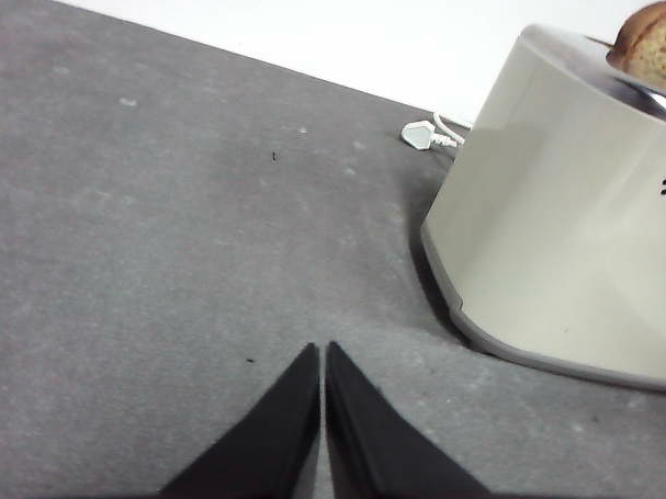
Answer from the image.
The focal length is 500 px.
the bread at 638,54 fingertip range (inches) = 11.7
